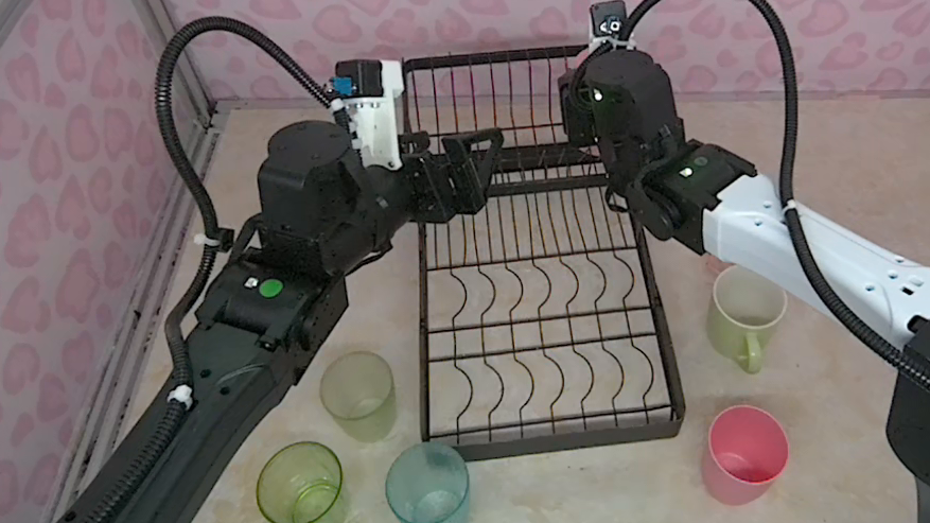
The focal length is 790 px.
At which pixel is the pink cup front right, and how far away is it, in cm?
(747, 450), 85.9 cm
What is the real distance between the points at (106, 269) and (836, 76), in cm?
108.4
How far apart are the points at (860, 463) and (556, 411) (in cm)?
34.4
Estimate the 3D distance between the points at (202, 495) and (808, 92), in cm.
106.0
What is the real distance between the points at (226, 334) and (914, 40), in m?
1.06
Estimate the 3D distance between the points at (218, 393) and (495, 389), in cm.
46.4
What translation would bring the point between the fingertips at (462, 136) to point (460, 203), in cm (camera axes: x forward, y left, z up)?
-7.5, -0.6, -5.9
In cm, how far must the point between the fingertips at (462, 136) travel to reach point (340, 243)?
18.6
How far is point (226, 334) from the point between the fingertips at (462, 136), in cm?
29.5
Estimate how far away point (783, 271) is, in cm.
58.7
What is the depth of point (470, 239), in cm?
103.8
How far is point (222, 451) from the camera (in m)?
0.49
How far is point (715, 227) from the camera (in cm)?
61.4
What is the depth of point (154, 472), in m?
0.45
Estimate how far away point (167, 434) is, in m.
0.46
